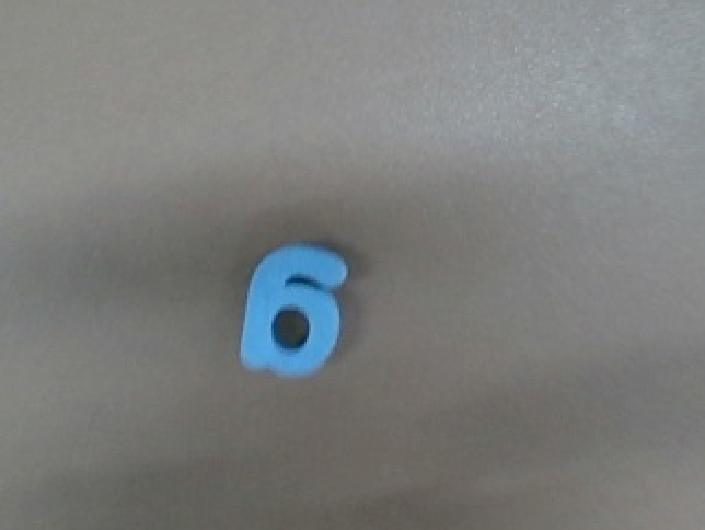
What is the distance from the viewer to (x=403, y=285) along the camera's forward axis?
214 mm

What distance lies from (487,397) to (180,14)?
0.122 m

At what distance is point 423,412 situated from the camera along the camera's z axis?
0.217 meters

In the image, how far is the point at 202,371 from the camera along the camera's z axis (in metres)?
0.222

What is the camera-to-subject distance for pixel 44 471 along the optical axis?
0.751ft

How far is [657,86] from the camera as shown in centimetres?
20.3

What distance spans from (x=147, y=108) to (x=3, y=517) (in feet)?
0.386

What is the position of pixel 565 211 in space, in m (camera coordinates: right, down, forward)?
(0.053, -0.013, 0.208)

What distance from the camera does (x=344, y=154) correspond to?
212 mm

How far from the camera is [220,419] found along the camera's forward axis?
223 mm

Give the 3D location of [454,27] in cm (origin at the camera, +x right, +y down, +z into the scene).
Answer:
(2.5, -5.7, 20.6)

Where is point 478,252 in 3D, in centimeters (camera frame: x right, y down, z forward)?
(3.2, -0.3, 21.1)

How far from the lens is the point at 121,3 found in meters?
0.213

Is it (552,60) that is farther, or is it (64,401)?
(64,401)

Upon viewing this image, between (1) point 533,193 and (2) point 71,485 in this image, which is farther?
(2) point 71,485

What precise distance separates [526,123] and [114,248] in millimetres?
108

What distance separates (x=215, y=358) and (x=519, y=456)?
0.083 metres

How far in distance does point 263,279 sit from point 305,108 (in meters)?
0.043

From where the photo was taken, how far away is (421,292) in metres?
0.214

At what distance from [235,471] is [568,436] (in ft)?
0.287
